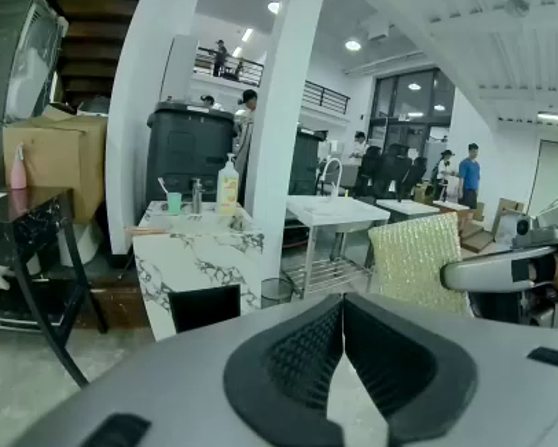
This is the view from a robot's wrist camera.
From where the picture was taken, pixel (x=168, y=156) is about 1.27 m away.
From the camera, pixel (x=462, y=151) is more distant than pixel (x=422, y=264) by 3.75 m.
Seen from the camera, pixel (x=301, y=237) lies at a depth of 1.95 m.
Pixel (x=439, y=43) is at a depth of 1.45 m.
